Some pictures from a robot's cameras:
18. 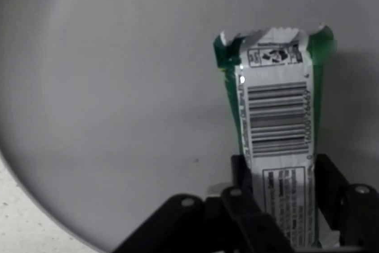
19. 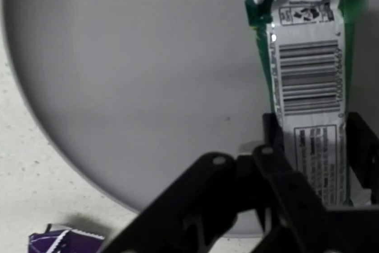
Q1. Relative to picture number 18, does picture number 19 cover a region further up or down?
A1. Down.

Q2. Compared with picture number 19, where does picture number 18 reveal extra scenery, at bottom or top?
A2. Top.

